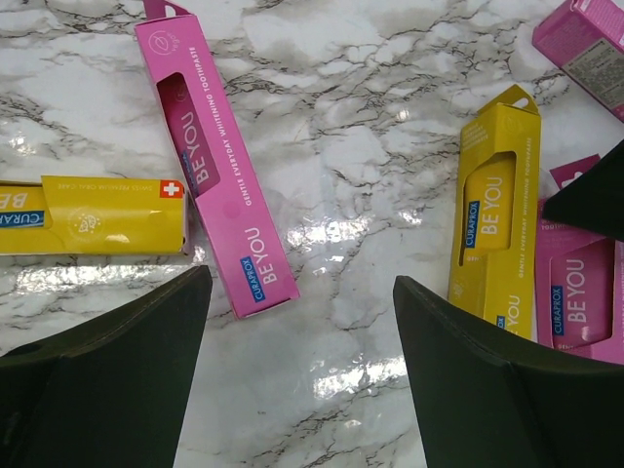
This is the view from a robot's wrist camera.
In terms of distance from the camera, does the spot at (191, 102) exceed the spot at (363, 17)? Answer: no
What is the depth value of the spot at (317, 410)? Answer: approximately 218 mm
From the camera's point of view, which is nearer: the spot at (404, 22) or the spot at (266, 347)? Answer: the spot at (266, 347)
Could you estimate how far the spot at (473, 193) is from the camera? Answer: approximately 246 mm
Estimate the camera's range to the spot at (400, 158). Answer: approximately 255 mm
